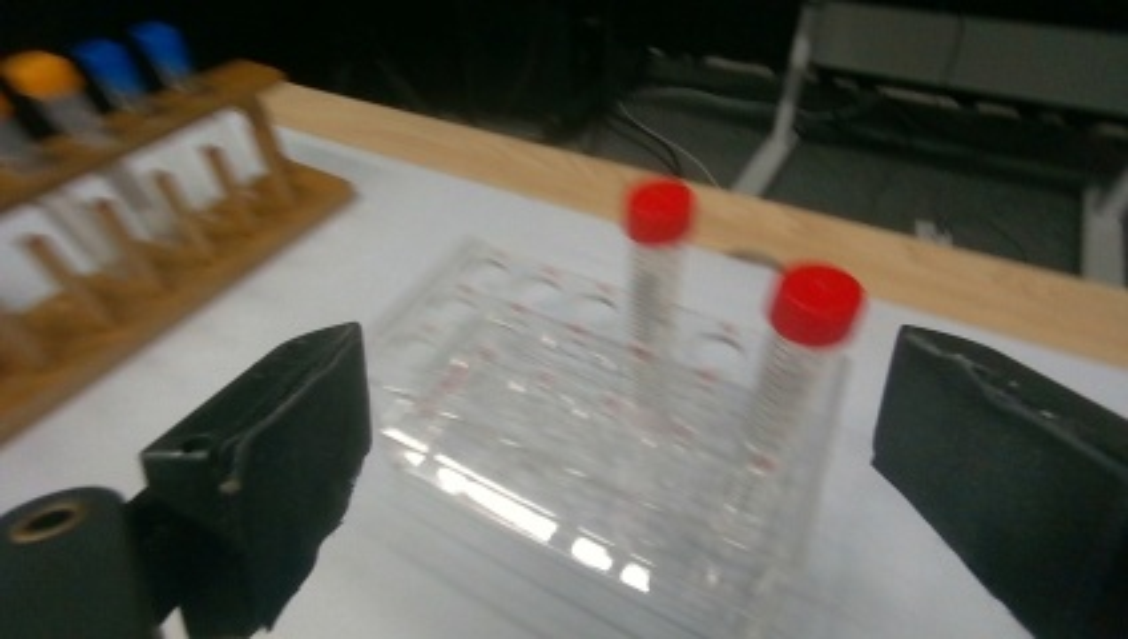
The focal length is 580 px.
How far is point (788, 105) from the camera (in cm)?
151.2
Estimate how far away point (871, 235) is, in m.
0.39
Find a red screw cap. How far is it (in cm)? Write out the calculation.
Pixel: (820, 296)
Edges: (777, 288), (852, 322)
Apparent size = sqrt((852 - 777)^2 + (322 - 288)^2) = 82 px
Physical size ≈ 1.8 cm
Depth = focal length * physical size / apparent size = 580 * 1.8 / 82 = 12.7 cm
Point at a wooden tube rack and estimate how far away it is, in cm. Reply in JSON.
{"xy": [110, 307], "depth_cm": 30.7}
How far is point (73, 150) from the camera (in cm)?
28.7
